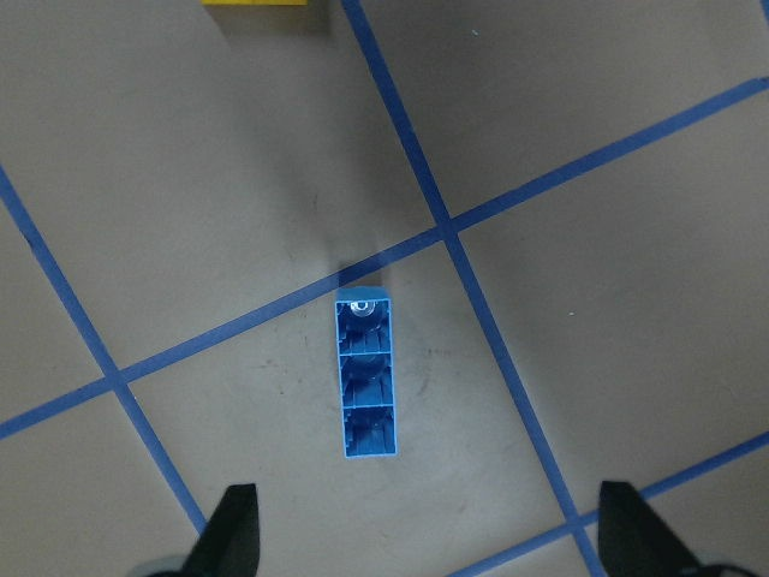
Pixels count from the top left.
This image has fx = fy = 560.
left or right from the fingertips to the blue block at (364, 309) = Left.
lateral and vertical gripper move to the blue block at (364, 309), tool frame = Left: 2.8cm, up: 2.5cm.
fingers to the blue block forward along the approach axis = 19.0cm.
